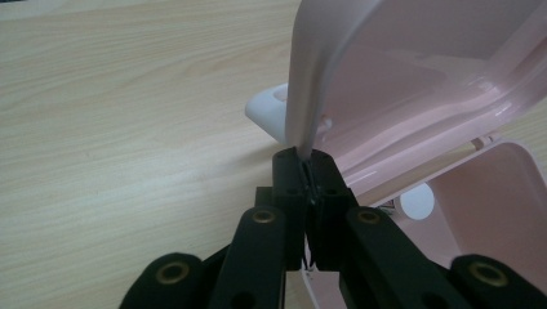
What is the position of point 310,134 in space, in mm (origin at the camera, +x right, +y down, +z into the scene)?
(13, -7, 100)

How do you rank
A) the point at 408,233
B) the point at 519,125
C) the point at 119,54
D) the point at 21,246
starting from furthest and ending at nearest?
1. the point at 519,125
2. the point at 408,233
3. the point at 119,54
4. the point at 21,246

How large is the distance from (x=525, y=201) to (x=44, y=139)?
0.470 meters

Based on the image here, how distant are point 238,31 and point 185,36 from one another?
0.062 m

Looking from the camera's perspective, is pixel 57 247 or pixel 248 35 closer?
pixel 57 247

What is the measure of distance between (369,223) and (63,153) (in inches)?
12.48

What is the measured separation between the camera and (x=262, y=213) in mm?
75

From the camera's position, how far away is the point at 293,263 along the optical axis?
82 millimetres

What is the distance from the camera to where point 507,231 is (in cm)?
28.3

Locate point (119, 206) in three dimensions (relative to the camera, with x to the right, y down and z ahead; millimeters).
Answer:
(-157, 53, 283)

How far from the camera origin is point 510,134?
1.271ft

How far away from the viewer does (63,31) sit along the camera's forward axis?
298 millimetres

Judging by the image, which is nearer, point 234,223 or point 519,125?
point 234,223

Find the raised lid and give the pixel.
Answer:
[413, 83]

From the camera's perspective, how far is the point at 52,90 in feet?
0.943

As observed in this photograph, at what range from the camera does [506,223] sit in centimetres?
28.2

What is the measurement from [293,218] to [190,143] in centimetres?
24.7

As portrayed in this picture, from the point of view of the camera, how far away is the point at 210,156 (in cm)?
30.8
